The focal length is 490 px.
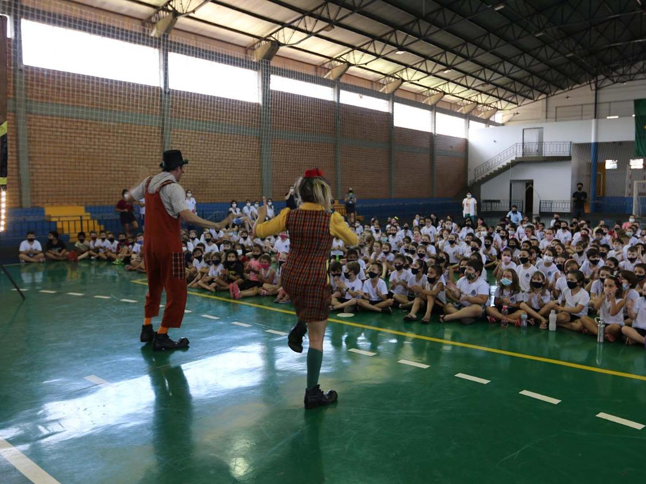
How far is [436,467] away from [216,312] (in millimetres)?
5671

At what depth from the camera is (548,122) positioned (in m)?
36.3

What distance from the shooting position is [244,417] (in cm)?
428

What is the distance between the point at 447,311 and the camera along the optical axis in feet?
26.4

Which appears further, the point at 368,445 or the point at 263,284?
the point at 263,284

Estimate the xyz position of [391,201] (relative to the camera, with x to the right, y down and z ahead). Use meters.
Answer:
(4.30, -2.54, 30.88)

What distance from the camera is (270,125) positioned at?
910 inches

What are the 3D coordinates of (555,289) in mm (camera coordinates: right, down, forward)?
(3991, 817, 8326)

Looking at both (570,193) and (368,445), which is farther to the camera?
(570,193)

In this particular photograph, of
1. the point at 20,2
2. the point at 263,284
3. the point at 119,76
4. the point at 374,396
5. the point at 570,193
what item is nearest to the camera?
the point at 374,396

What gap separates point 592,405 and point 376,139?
26452 millimetres

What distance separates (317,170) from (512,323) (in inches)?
193

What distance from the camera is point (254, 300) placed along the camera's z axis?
31.4 ft

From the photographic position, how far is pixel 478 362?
5797 millimetres

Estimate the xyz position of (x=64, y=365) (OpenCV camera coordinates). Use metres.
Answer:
(-2.91, 1.40, 5.66)

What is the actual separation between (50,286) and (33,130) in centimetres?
795

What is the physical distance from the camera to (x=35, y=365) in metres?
5.65

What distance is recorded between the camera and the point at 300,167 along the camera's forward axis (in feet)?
82.1

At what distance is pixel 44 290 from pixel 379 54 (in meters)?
20.2

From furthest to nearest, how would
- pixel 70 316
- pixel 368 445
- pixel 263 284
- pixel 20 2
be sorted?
pixel 20 2
pixel 263 284
pixel 70 316
pixel 368 445

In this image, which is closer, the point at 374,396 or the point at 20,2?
the point at 374,396

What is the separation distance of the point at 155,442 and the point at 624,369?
16.6 ft

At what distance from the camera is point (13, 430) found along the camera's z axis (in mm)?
4052
